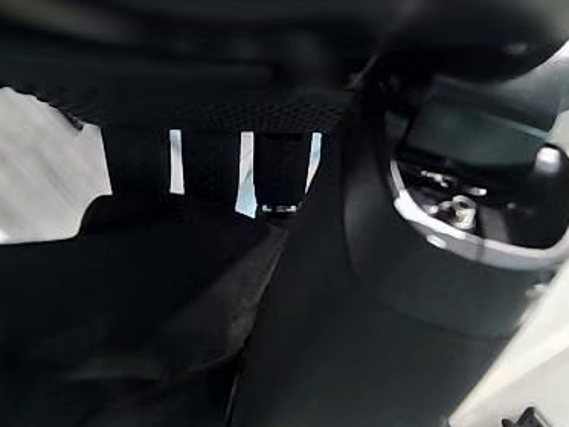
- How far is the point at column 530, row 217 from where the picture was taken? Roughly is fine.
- 7 centimetres
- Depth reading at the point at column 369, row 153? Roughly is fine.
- 6 centimetres
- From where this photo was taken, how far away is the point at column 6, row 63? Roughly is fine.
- 6 centimetres
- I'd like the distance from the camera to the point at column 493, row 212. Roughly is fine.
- 7 centimetres
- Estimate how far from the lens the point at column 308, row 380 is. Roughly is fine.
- 7 centimetres
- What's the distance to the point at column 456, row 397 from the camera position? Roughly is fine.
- 7 centimetres
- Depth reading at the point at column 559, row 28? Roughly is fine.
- 6 centimetres
